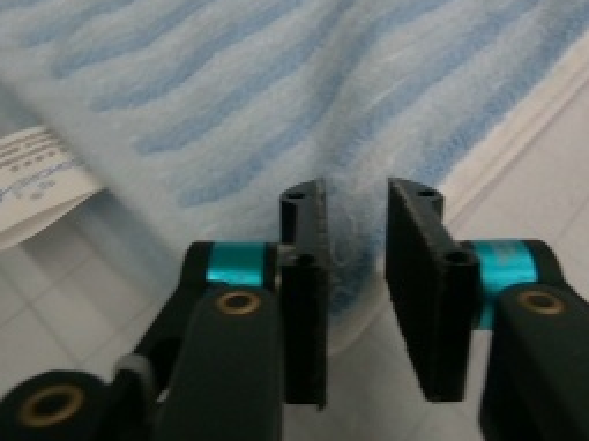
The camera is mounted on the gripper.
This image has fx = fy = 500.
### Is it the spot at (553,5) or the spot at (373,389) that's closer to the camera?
the spot at (373,389)

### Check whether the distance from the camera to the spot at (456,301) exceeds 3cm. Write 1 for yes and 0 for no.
1

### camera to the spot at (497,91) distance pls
14.5cm

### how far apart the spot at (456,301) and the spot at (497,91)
9.6cm

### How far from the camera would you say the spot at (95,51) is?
15.2cm

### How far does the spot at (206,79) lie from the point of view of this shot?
14.5cm

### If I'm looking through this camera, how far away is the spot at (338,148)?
13.1cm

